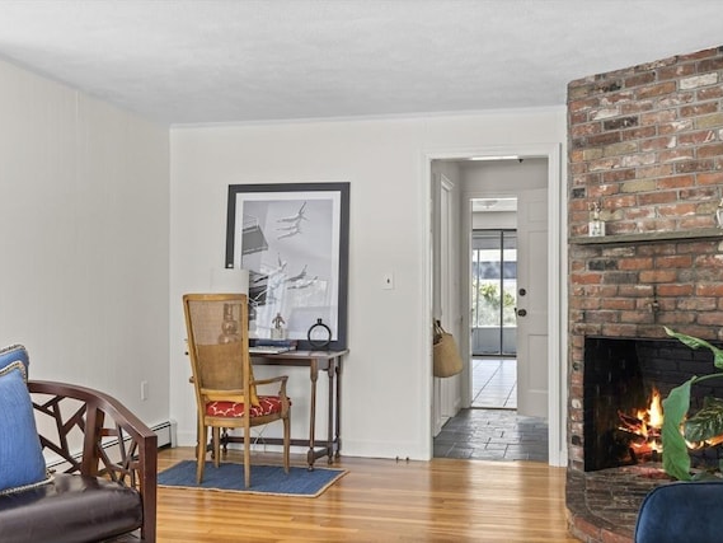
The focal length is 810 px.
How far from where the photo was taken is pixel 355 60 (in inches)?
165

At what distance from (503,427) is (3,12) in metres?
4.79

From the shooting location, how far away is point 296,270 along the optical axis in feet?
18.5

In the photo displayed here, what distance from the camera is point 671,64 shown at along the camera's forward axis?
13.8 feet

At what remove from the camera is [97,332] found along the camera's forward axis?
16.5ft

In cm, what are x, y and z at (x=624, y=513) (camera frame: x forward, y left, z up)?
(378, -123, -113)

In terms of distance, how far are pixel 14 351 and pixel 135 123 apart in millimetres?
2698

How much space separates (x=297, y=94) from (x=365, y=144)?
0.81 metres

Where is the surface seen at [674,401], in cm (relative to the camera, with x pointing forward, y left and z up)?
(284, -110, -46)

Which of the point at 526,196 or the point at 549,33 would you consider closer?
the point at 549,33

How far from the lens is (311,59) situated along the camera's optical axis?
4148 millimetres

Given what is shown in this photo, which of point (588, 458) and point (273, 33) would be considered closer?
point (273, 33)

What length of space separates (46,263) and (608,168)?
3.17m

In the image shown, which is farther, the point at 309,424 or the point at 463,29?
the point at 309,424

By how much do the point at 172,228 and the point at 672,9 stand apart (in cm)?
377

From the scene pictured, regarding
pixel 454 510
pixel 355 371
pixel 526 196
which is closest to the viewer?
pixel 454 510

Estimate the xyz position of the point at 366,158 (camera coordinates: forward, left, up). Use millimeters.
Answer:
(5590, -35, 781)

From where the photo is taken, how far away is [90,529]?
2.73 m

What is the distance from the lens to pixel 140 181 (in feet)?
18.2

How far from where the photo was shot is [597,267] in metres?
4.50

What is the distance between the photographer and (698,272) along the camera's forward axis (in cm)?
405

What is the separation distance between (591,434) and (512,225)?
27.2 feet

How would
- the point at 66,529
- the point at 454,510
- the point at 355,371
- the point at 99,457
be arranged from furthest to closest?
the point at 355,371 > the point at 454,510 > the point at 99,457 > the point at 66,529
